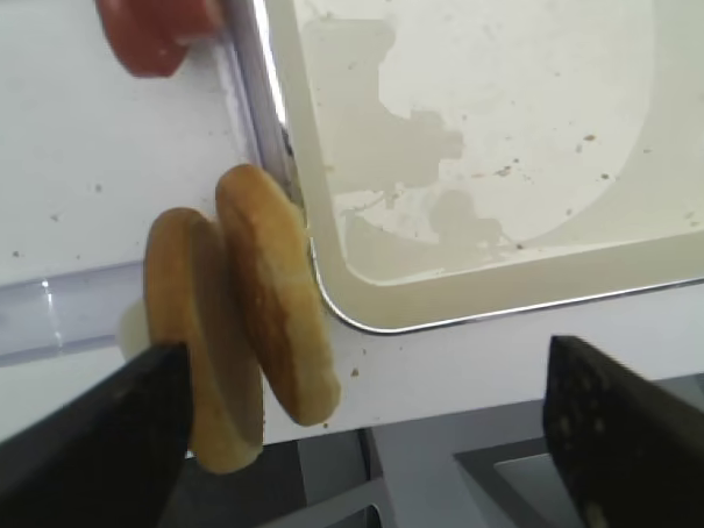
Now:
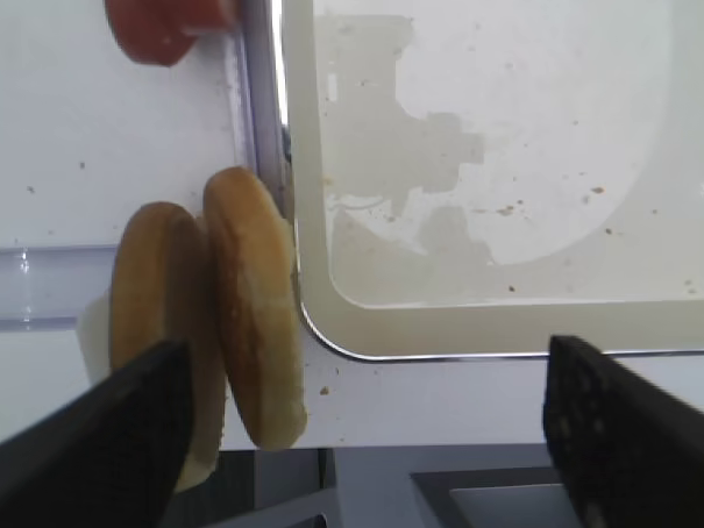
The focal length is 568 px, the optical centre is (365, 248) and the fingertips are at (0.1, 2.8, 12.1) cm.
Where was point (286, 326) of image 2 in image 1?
[309, 299]
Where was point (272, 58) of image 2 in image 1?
[262, 55]
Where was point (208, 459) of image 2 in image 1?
[255, 442]
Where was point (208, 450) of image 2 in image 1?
[253, 434]
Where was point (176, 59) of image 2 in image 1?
[173, 70]
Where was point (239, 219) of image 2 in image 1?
[252, 209]
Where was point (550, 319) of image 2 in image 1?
[561, 270]
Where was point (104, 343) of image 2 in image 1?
[144, 338]
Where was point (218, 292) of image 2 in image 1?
[241, 284]
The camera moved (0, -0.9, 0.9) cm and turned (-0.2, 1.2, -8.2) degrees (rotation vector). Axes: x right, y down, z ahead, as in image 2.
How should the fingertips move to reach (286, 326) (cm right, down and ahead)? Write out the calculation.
Same point in image 1: (309, 299)
Lens distortion: small
Corrected for the turn = (309, 299) rotated by (0.2, -1.2, 8.2) degrees = (290, 288)
Shift in y = 288 - 326 = -38 px
Pixels from centre = 288 - 248 = 40 px
Depth = (focal length × move down - pixels from centre × move ahead) / shift = (568 × (-0.9) - 40 × 0.9) / (-38) = (-511.2 - 36) / (-38) = -547.2 / (-38) = 14.4 cm
Right of the camera = (x - centre x) × depth / focal length = (286 - 365) × 14.4 / 568 = -2.0 cm
Down from the camera = (y - centre y) × depth / focal length = (326 - 248) × 14.4 / 568 = 2.0 cm
Offset = (right, down, depth) - fingertips = (-2.0, 2.0, 14.4) - (0.1, 2.8, 12.1) = (-2.1, -0.8, 2.3) cm
If I closed now, would that point be between the fingertips? no
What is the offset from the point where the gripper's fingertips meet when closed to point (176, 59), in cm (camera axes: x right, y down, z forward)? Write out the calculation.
Same point in image 1: (173, 70)
Lens distortion: small
Corrected for the turn = (173, 70) rotated by (0.2, -1.2, 8.2) degrees = (187, 40)
Shift in y = 40 - 59 = -19 px
Pixels from centre = 40 - 248 = -208 px
Depth = (focal length × move down - pixels from centre × move ahead) / shift = (568 × (-0.9) - (-208) × 0.9) / (-19) = (-511.2 - (-187.2)) / (-19) = -324 / (-19) = 17.1 cm
Right of the camera = (x - centre x) × depth / focal length = (176 - 365) × 17.1 / 568 = -5.7 cm
Down from the camera = (y - centre y) × depth / focal length = (59 - 248) × 17.1 / 568 = -5.7 cm
Offset = (right, down, depth) - fingertips = (-5.7, -5.7, 17.1) - (0.1, 2.8, 12.1) = (-5.8, -8.5, 5.0) cm
If I closed now, would that point be between the fingertips? no
